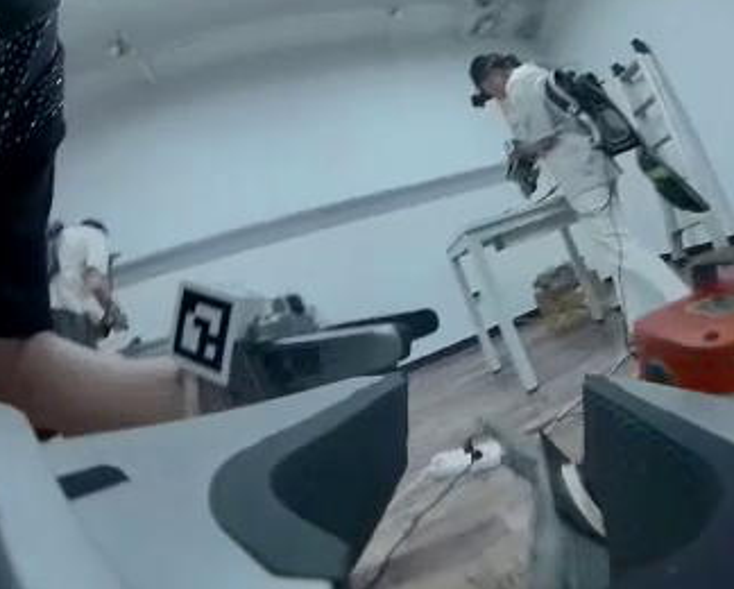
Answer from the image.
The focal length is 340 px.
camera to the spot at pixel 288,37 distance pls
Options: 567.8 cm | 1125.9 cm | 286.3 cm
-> 286.3 cm
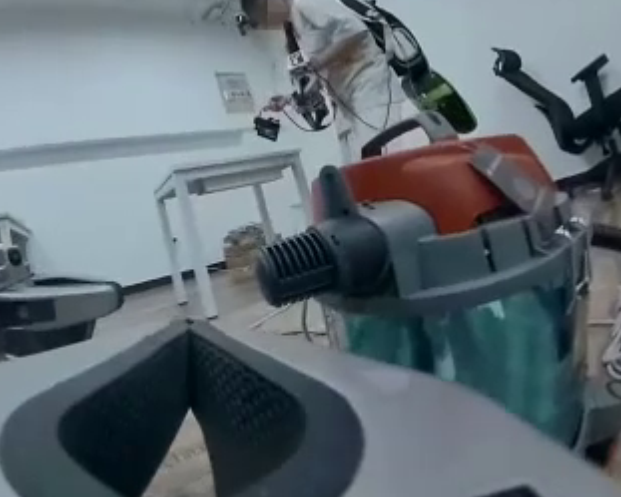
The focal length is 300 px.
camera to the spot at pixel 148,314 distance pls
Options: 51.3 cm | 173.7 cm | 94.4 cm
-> 173.7 cm
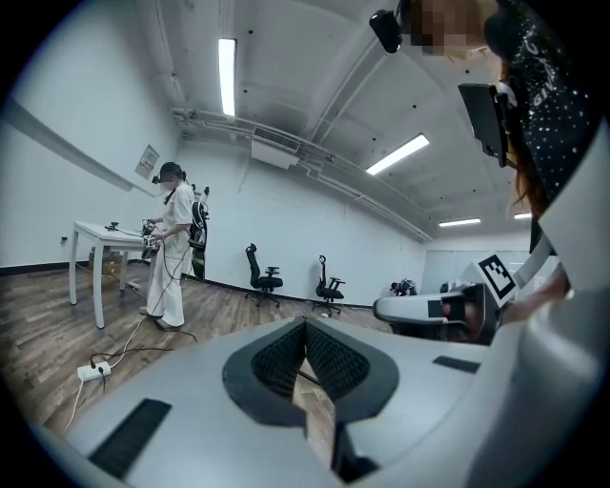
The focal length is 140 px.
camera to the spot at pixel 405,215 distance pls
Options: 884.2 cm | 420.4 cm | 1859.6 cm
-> 420.4 cm
